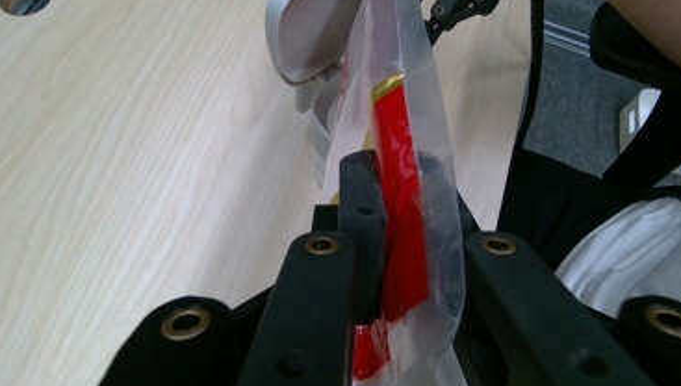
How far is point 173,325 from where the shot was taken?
62 mm

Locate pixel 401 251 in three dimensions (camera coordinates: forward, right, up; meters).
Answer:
(0.086, 0.013, -0.013)

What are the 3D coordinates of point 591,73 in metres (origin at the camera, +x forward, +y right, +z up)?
(1.160, 0.752, 0.359)

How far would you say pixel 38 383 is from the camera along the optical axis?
30.5 cm

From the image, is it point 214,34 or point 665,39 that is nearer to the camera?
point 665,39

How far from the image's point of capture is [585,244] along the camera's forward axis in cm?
40.6

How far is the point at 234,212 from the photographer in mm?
353

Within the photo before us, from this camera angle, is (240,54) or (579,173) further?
(579,173)

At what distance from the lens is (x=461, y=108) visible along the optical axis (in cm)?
39.7

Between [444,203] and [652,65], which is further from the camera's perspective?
[652,65]

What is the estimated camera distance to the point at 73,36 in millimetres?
407

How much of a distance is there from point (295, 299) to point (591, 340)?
42mm

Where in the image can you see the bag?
[403, 138]

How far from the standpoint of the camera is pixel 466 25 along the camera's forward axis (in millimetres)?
435

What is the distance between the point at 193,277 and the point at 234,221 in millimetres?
55

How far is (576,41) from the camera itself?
1195 mm

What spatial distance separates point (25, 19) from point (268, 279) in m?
0.361

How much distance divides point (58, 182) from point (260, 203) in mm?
174
